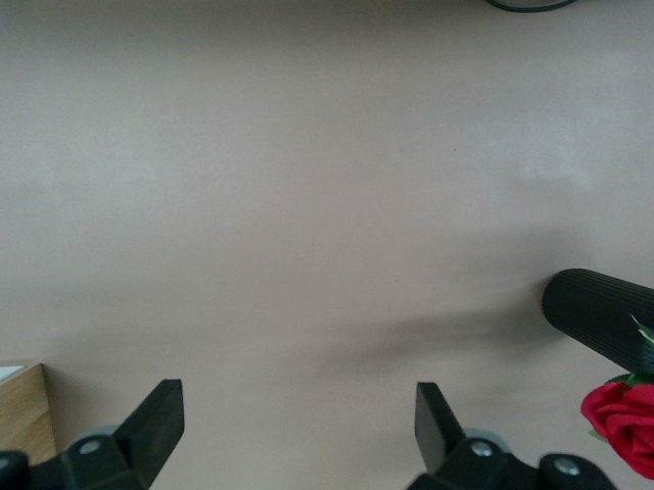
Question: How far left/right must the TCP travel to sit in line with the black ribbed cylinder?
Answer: right by 0.328 m

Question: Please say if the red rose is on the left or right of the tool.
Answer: right

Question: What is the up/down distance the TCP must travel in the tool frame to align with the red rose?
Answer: down by 0.050 m

